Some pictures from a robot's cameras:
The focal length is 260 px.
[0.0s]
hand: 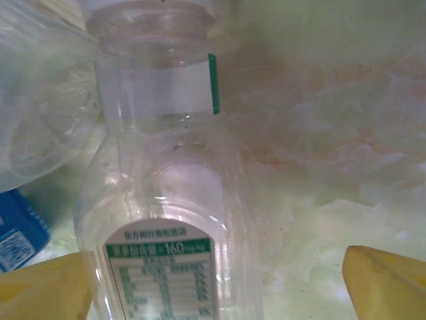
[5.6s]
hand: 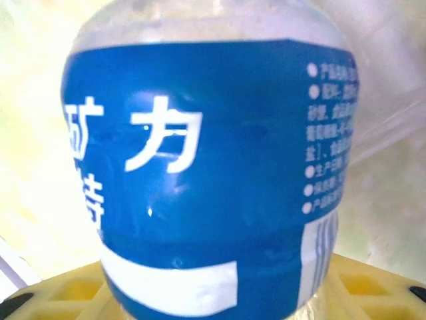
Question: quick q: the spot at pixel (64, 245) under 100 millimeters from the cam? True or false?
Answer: false

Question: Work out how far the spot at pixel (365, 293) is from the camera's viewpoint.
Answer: about 63 millimeters

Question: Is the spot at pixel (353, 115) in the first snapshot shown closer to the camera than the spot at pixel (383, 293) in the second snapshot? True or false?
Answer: false

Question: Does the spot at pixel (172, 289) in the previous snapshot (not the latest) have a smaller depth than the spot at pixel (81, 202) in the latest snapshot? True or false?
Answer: true

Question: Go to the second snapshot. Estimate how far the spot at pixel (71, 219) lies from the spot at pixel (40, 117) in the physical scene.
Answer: about 74 millimeters

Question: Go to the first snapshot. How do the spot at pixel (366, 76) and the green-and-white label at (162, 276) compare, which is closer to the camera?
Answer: the green-and-white label at (162, 276)

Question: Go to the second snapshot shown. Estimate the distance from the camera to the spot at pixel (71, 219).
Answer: about 179 millimeters

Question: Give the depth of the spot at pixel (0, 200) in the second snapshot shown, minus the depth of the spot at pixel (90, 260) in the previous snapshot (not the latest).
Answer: 101 millimeters

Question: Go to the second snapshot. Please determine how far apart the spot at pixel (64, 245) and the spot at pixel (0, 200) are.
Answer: about 56 millimeters

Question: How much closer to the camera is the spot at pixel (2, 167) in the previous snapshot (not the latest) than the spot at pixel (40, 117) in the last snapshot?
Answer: 55 millimeters

